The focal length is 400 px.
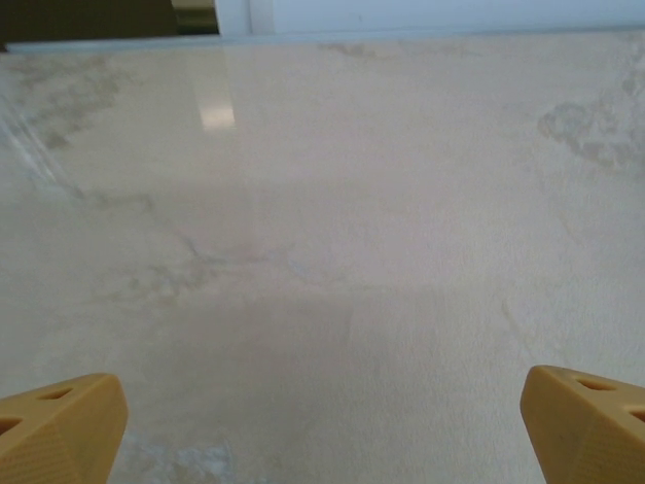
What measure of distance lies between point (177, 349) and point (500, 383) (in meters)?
0.15

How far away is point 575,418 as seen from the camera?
0.08 metres

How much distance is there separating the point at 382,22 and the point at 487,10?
0.12 metres

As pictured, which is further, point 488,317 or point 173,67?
point 173,67

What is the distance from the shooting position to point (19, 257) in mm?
222

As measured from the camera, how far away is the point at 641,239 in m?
0.24

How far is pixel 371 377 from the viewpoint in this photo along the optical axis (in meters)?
0.18

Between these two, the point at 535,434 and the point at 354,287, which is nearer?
the point at 535,434

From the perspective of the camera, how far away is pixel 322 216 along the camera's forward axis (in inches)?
9.62

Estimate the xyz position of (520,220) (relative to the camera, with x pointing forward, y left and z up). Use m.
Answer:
(0.245, -0.120, 0.013)

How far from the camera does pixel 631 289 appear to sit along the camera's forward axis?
0.709ft

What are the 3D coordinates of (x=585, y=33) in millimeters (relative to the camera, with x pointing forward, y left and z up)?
(397, -261, 207)

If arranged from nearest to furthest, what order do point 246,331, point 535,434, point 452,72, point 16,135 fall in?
point 535,434
point 246,331
point 16,135
point 452,72

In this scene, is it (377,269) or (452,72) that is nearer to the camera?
(377,269)

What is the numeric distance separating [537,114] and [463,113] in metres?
0.06

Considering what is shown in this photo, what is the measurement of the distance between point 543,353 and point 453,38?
12.58 inches

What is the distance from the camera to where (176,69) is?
1.139 feet

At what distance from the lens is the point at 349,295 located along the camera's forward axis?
0.693ft

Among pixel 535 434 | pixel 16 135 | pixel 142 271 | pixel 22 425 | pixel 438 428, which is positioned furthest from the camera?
pixel 16 135

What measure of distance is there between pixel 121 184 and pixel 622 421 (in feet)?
0.89

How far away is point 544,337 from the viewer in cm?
19.8

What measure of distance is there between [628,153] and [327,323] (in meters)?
0.25

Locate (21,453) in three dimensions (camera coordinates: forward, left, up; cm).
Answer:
(6.4, 4.9, -3.4)
